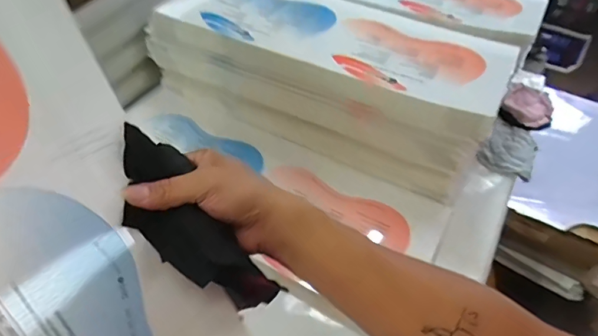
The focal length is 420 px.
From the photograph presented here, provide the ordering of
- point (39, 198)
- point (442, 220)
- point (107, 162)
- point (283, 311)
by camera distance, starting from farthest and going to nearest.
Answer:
point (442, 220), point (283, 311), point (107, 162), point (39, 198)

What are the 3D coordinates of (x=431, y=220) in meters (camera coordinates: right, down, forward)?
(0.244, 0.097, 0.771)

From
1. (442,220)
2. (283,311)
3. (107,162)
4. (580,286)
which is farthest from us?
(580,286)

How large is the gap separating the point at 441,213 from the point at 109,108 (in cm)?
62.7

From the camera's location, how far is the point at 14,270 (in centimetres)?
26.1

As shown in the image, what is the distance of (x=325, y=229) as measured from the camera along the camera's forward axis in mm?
333

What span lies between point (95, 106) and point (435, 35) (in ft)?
2.314

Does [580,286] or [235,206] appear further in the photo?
[580,286]

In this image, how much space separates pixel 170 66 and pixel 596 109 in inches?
64.51

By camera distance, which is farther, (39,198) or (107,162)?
(107,162)

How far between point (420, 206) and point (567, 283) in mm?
945

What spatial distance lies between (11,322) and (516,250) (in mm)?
1501

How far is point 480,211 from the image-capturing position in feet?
2.615

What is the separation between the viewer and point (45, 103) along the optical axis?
0.285 m

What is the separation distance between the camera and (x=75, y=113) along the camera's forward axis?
296 mm

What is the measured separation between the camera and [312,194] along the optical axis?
2.587ft

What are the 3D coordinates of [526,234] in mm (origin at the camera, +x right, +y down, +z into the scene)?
(725, 211, 1337)

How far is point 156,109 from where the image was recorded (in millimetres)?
956

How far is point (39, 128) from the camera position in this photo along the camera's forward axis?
0.282m

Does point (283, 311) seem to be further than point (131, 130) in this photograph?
Yes

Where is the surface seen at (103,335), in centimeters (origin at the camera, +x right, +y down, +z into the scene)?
(-13.5, 11.6, 28.9)

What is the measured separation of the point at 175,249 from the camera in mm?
305

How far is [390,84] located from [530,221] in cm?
90.6
